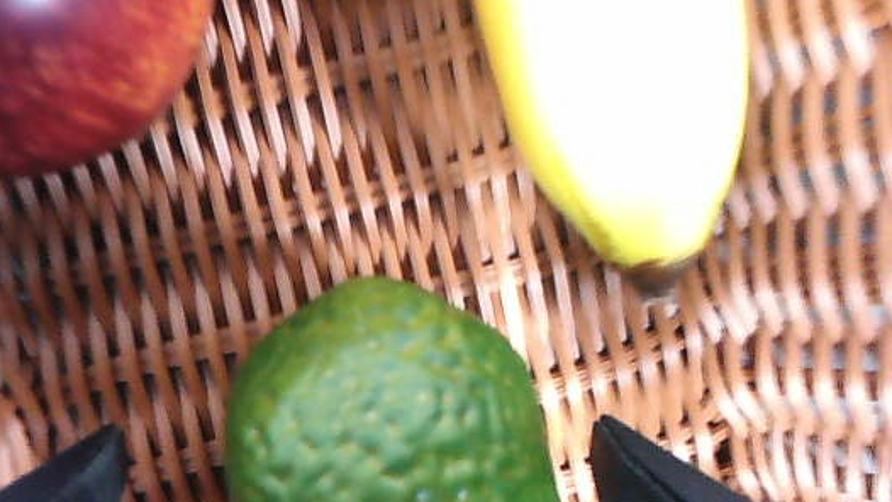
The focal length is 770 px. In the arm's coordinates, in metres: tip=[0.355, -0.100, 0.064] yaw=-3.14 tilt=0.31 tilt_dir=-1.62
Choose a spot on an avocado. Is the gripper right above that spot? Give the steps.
Avocado: at (392, 489)
Going straight down, the gripper lands at: (368, 442)
Gap right in the picture: about 0.003 m
Gap up in the picture: about -0.001 m
Picture right, in the arm's axes = (cos(yaw), sin(yaw)) = (cos(-3.14), sin(-3.14)) = (-1.000, -0.002)
Picture up, in the arm's axes = (-sin(yaw), cos(yaw)) = (0.002, -1.000)
Move = gap right * picture right + gap up * picture up = 0.003 * (-1.000, -0.002) + (-0.001) * (0.002, -1.000) = (-0.003, 0.001) m
Target = tip + move = (0.355, -0.100) + (-0.003, 0.001) = (0.352, -0.099) m
Length of the move = sqrt((-0.003)^2 + 0.001^2) = 0.003 m
Lined up (within 0.02 m)? 0.003 < 0.02, so yes
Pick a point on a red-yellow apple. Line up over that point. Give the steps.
Red-yellow apple: at (12, 0)
Going straight down, the gripper lands at: (368, 442)
Gap right in the picture: about -0.044 m
Gap up in the picture: about 0.063 m
Picture right, in the arm's axes = (cos(yaw), sin(yaw)) = (cos(-3.14), sin(-3.14)) = (-1.000, -0.002)
Picture up, in the arm's axes = (-sin(yaw), cos(yaw)) = (0.002, -1.000)
Move = gap right * picture right + gap up * picture up = -0.044 * (-1.000, -0.002) + 0.063 * (0.002, -1.000) = (0.044, -0.063) m
Target = tip + move = (0.355, -0.100) + (0.044, -0.063) = (0.399, -0.163) m
Length of the move = sqrt(0.044^2 + (-0.063)^2) = 0.077 m
Lined up already (within 0.02 m)? 0.077 >= 0.02, so no
